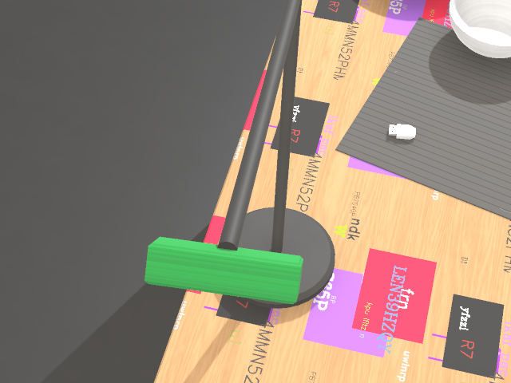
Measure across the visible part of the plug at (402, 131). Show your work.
Real size ≈ 3.0 cm
Opposite edges: (389, 130), (414, 132)
Apparent size = √((414 - 389)² + (132 - 130)²) = 25 px
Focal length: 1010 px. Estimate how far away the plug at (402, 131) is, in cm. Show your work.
Depth = focal length · real size / apparent size = 1010 · 3.0 / 25 = 121.2 cm
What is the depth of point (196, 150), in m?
2.044
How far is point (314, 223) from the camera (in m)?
1.085
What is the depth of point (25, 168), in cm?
201.1
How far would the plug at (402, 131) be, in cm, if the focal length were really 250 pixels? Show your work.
Depth = focal length · real size / apparent size = 250 · 3.0 / 25 = 30.0 cm
